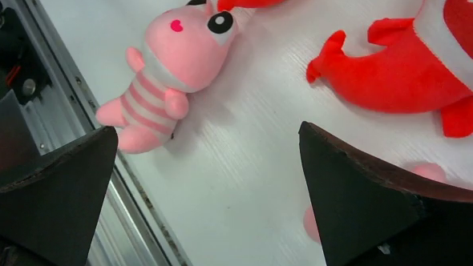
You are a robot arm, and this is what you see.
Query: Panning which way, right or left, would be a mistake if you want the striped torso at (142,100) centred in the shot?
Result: Right.
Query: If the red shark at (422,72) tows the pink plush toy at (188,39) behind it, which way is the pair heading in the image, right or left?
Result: Right.
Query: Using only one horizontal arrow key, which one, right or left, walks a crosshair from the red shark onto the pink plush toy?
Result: Left.
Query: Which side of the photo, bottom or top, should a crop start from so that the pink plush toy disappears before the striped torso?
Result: Top.
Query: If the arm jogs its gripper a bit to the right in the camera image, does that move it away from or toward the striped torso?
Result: Away from.
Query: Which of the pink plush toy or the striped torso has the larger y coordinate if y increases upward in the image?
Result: The pink plush toy.
